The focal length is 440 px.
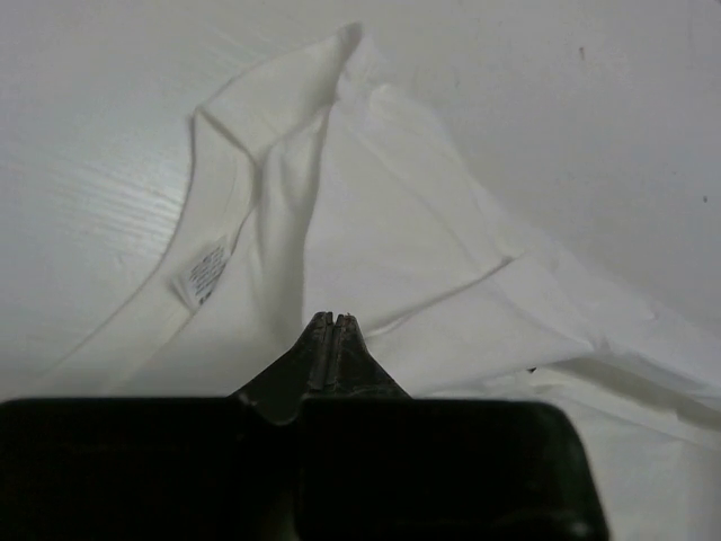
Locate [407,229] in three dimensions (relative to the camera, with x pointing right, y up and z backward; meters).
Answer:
(0.033, 0.027, -0.261)

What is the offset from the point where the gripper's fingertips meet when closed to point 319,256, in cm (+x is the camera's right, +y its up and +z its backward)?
(-1.2, 2.6, -8.5)

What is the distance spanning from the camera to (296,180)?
0.763 ft

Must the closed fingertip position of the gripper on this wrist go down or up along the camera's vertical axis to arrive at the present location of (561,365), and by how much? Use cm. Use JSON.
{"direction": "down", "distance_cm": 4.9}

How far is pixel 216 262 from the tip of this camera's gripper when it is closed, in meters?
0.09

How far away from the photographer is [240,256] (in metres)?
0.22

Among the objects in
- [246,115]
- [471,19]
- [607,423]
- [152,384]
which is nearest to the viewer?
[152,384]

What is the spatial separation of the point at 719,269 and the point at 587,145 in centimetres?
21.6

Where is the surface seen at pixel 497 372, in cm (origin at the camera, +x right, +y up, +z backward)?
(9.1, -6.1, -27.8)

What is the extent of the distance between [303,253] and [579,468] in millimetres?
206

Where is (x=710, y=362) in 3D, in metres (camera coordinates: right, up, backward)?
(0.319, -0.078, -0.390)

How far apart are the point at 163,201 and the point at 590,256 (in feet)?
1.01

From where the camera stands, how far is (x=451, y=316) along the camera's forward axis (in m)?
0.26

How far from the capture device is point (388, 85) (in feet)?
0.87

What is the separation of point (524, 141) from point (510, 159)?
2.1cm

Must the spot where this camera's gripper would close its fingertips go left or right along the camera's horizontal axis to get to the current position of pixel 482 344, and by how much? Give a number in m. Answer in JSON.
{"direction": "right", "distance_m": 0.086}

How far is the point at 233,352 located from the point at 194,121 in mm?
115

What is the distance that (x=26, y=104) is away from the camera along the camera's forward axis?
18.6 centimetres

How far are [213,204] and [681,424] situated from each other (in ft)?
1.41

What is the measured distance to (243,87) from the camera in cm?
22.8

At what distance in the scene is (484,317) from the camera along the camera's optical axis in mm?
273

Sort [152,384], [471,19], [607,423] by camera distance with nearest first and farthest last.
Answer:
[152,384], [471,19], [607,423]

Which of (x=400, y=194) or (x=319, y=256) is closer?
(x=319, y=256)

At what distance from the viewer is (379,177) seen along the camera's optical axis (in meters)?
0.26

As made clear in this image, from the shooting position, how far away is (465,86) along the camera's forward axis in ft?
0.97

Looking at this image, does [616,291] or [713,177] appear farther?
[713,177]

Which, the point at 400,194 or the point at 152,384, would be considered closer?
the point at 152,384
